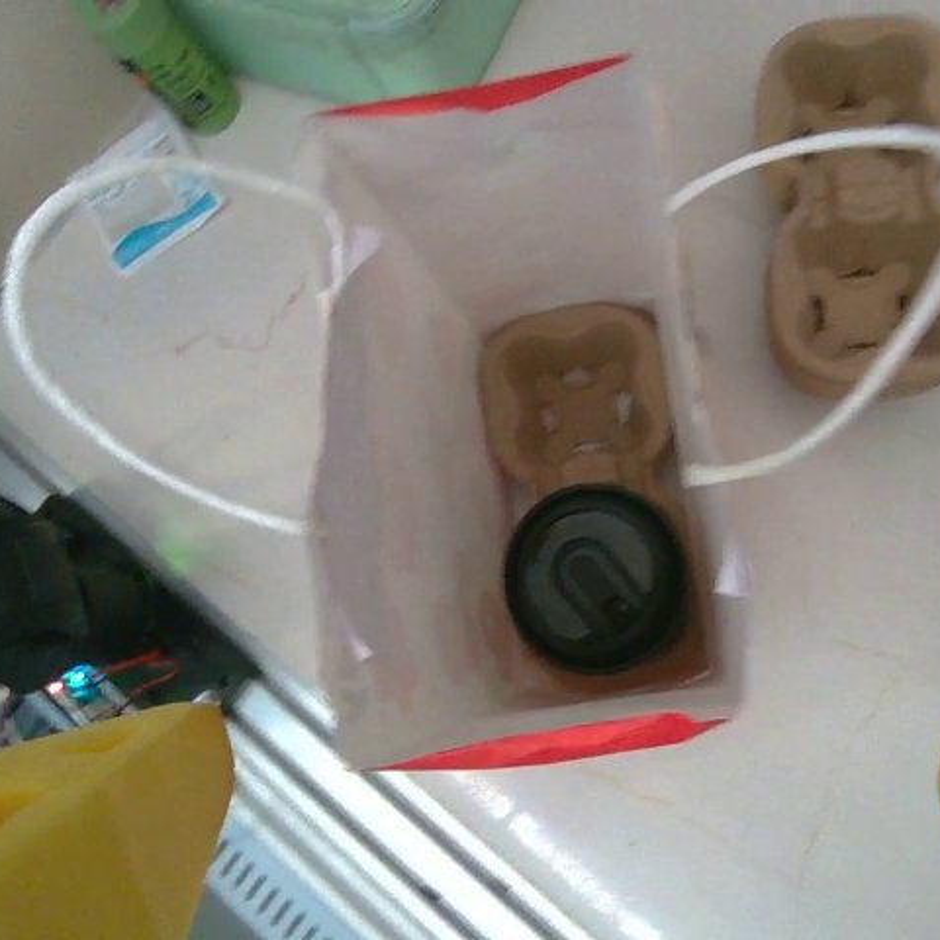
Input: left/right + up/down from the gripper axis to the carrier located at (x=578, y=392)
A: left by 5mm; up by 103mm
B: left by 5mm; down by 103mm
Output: B: left by 5mm; down by 103mm
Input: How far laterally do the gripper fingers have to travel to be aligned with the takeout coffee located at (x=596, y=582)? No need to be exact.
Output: Right by 5mm
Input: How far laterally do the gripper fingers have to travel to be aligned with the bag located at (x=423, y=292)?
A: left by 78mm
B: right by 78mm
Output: A: left by 78mm
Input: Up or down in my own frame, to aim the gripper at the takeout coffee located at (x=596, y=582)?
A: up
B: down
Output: B: down
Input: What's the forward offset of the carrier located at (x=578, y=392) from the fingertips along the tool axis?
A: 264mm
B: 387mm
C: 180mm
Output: B: 387mm
